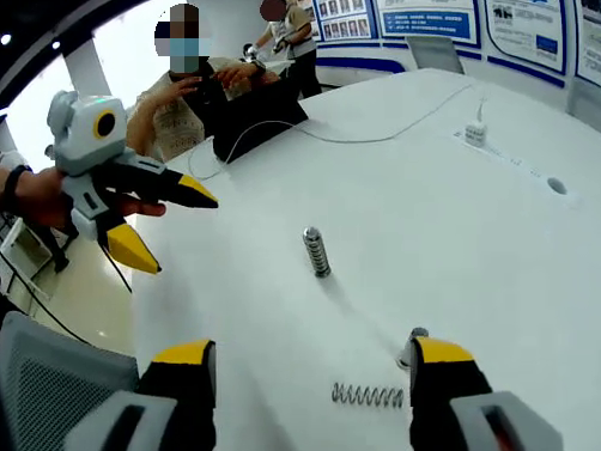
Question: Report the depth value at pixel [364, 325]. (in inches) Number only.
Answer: 7.7

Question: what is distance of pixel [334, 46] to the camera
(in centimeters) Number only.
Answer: 278.0

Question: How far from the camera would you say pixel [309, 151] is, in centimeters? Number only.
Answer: 43.9

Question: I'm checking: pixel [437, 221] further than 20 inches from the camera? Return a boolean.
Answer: False

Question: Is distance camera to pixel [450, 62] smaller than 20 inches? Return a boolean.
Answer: False

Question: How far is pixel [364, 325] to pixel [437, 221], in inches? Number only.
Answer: 5.8

